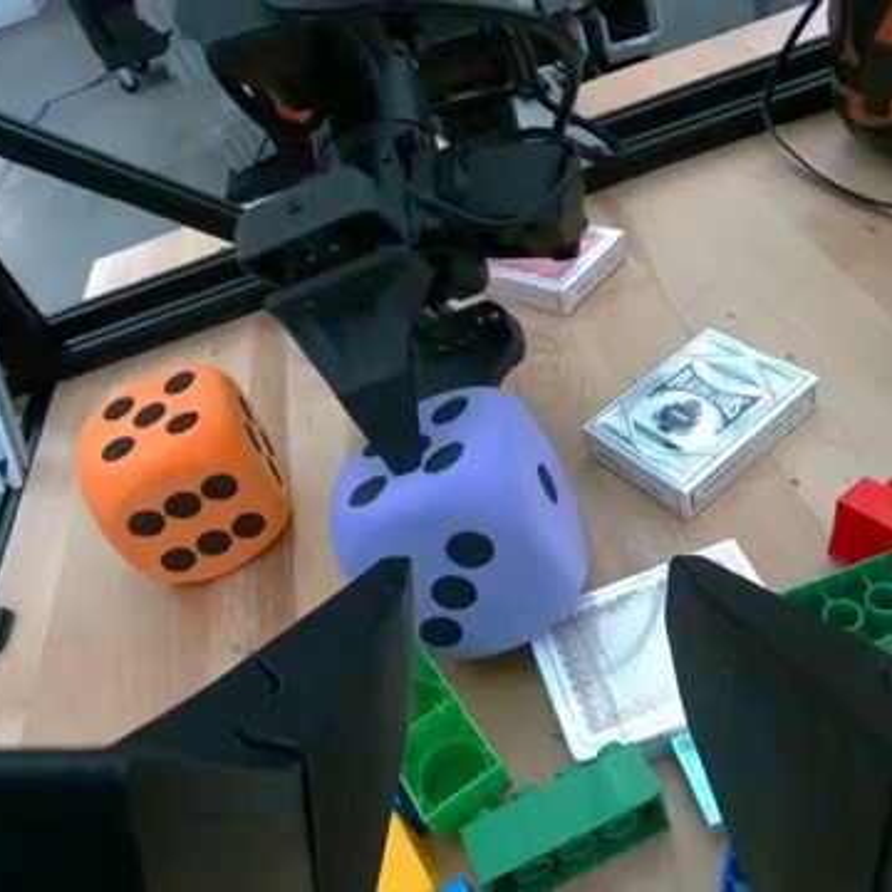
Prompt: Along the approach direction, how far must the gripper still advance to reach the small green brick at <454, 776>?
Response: 118 millimetres

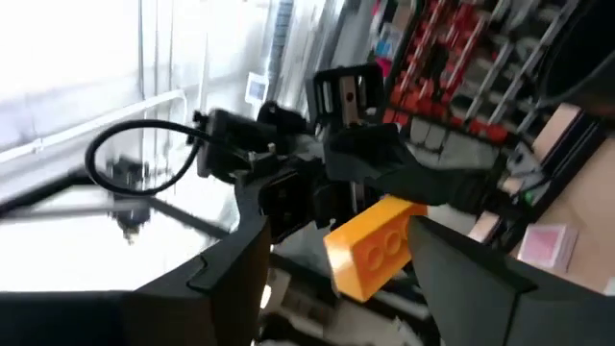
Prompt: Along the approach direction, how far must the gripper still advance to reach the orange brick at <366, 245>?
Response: 33 millimetres

